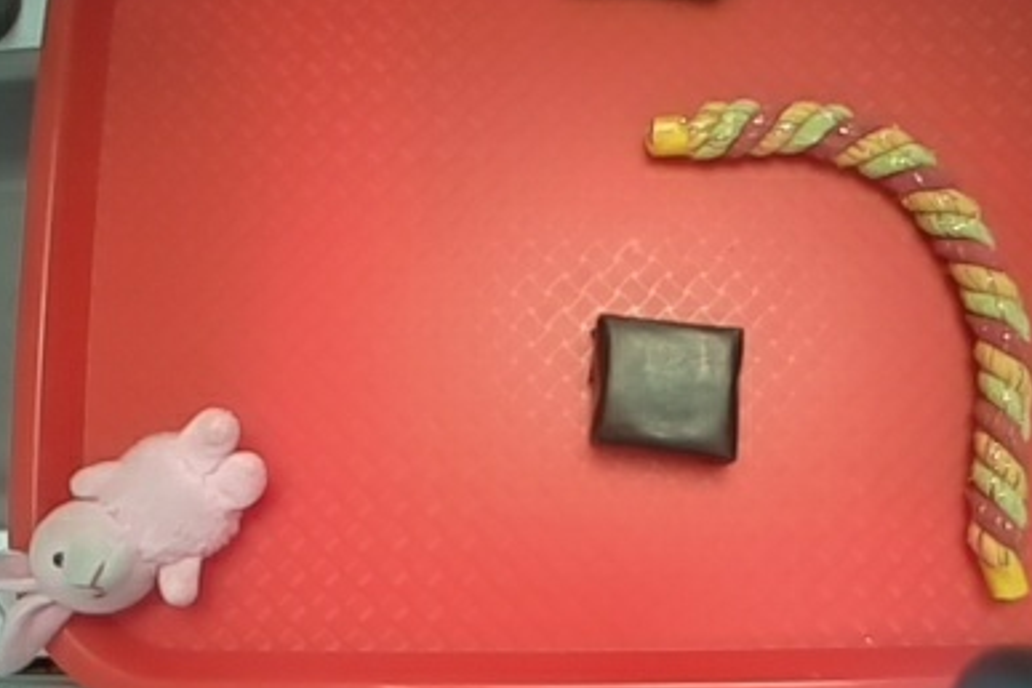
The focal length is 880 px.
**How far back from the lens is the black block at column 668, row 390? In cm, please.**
27.0 centimeters

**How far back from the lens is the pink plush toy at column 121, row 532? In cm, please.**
25.8 centimeters

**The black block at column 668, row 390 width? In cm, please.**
4.3 centimeters

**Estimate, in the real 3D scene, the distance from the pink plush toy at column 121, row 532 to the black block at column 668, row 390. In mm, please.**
170 millimeters

